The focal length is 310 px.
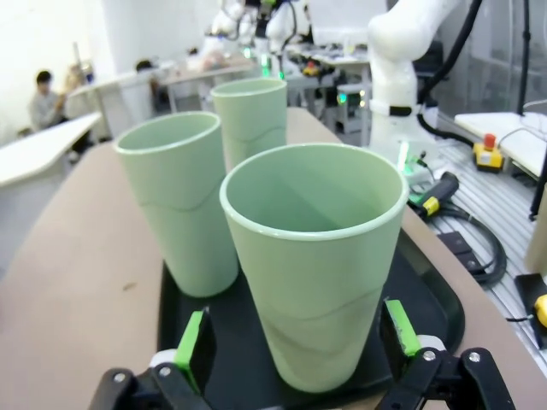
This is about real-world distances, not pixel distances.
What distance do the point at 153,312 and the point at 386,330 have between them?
0.238 m

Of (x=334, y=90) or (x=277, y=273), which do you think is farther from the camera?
(x=334, y=90)

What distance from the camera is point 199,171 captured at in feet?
0.720

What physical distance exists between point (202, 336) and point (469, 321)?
238mm

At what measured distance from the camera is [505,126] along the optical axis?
0.813m

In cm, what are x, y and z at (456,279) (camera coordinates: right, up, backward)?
(18.4, -7.0, -27.1)

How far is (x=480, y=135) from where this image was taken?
790 millimetres

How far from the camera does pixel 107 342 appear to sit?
0.821 ft

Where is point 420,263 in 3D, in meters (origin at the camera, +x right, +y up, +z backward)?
(0.148, -0.054, -0.289)

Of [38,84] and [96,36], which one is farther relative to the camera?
[96,36]

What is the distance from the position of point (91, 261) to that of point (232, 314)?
0.709 feet

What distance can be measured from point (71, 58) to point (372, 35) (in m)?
4.029

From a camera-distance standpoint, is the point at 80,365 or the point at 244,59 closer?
the point at 80,365

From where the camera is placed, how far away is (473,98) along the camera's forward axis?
2.699m

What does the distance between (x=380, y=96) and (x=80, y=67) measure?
3635 millimetres

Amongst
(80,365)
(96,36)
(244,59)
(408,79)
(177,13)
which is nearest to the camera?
(80,365)

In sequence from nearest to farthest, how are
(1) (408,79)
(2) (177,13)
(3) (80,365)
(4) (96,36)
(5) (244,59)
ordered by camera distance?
(3) (80,365) < (1) (408,79) < (5) (244,59) < (4) (96,36) < (2) (177,13)

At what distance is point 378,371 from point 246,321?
0.397ft

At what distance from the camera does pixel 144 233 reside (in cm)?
39.4

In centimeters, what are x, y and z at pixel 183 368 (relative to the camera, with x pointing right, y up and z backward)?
(-3.0, -5.4, -9.3)

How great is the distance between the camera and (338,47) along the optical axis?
2.043m

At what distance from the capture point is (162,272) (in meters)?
0.312

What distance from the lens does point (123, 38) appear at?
312.9 centimetres
